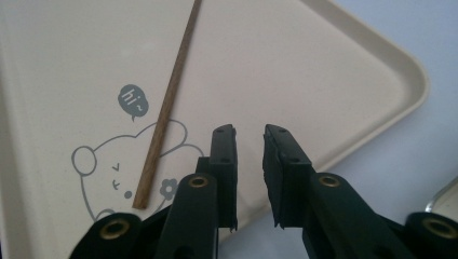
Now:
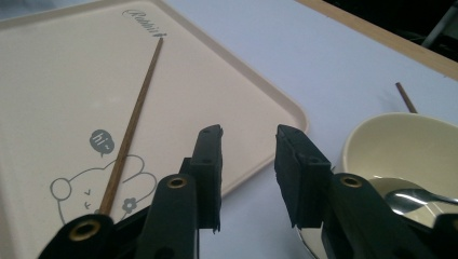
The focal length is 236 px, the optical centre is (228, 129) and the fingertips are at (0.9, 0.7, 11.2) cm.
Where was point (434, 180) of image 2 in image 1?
out of view
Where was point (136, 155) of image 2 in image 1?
[178, 121]
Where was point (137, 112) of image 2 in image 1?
[180, 64]
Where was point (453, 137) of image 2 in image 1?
out of view
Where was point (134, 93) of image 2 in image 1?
[175, 38]
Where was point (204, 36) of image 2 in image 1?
out of view
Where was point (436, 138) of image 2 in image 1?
out of view
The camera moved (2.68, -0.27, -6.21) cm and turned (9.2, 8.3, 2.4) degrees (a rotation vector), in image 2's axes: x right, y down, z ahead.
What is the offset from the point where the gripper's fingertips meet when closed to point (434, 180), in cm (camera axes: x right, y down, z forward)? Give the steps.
Same point in image 1: out of view, so can't triangulate
Estimated depth ≈ 18.3 cm
Right of the camera ≈ 16.2 cm
Down from the camera ≈ 4.0 cm
From the fingertips = (right, down, depth) - fingertips = (16.2, 4.0, 18.3) - (0.9, 0.7, 11.2) = (15.3, 3.3, 7.1) cm
Between the fingers? no
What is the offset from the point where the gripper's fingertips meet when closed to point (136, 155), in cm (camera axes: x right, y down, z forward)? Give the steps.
Same point in image 1: (178, 121)
Lens distortion: small
Corrected for the turn = (178, 121) rotated by (-9.2, -8.3, -2.4) degrees = (141, 163)
Disparity in y = 163 - 155 = 8 px, too small to triangulate
Estimated depth ≈ 21.4 cm
Right of the camera = (x - centre x) · depth / focal length = (136 - 228) · 21.4 / 236 = -8.3 cm
Down from the camera = (y - centre y) · depth / focal length = (155 - 129) · 21.4 / 236 = 2.4 cm
From the fingertips = (right, down, depth) - fingertips = (-8.3, 2.4, 21.4) - (0.9, 0.7, 11.2) = (-9.2, 1.7, 10.2) cm
Between the fingers? no
